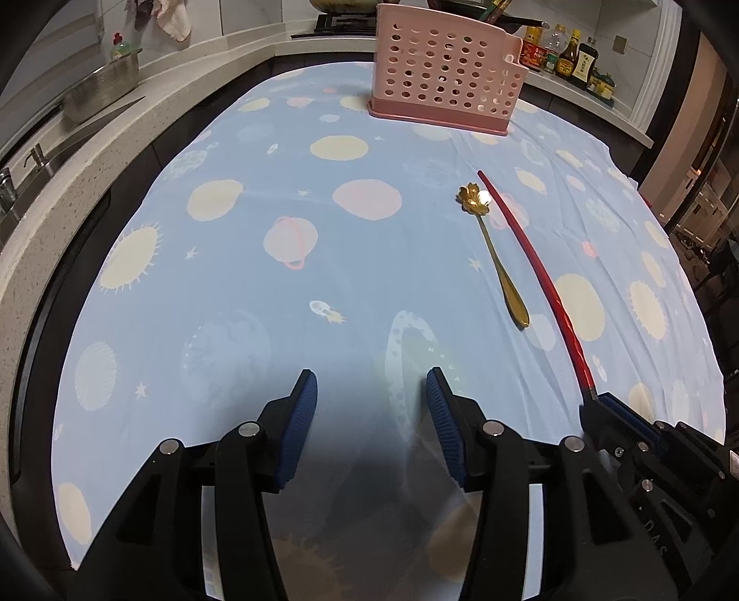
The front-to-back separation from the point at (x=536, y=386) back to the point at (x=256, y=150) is 0.100 m.
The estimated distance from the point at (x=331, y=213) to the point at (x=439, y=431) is 0.148 m.
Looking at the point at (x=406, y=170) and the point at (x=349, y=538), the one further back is the point at (x=406, y=170).
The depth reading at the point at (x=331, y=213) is 0.184 m.
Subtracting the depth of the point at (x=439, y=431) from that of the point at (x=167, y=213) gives 0.084 m.
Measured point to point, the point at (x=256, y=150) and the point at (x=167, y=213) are 0.102 m apart.
